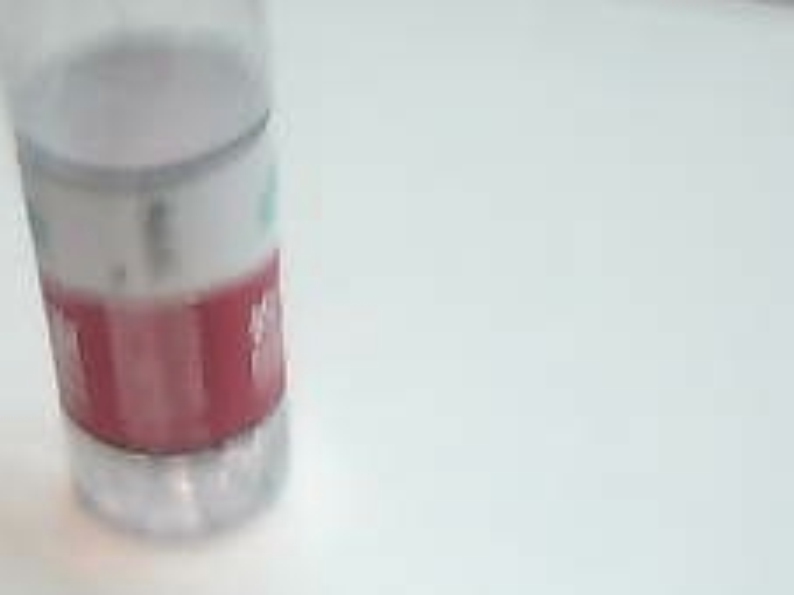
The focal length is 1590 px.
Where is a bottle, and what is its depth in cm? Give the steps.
Pixel: (127, 22)
Opposite edges: (9, 102), (263, 74)
Size in the image = √((263 − 9)² + (102 − 74)²) = 256 px
Real size ≈ 5.7 cm
Distance from the camera = focal length × real size / size in the image = 1590 × 5.7 / 256 = 35.4 cm
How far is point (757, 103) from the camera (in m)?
0.60
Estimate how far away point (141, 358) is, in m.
0.40
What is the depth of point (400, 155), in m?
0.59
